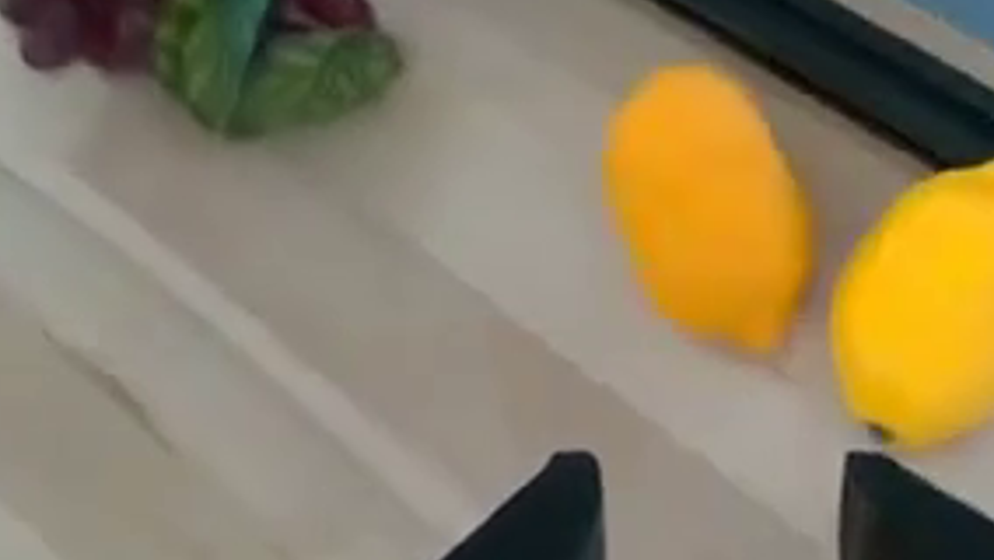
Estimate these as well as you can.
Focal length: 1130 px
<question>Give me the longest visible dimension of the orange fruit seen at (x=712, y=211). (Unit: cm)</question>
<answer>8 cm</answer>
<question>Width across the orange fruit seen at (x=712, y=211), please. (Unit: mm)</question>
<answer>45 mm</answer>
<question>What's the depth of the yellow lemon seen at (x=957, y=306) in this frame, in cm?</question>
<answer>26 cm</answer>
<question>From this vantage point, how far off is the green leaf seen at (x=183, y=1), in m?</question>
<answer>0.31 m</answer>
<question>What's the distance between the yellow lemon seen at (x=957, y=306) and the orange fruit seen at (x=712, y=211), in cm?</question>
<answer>6 cm</answer>
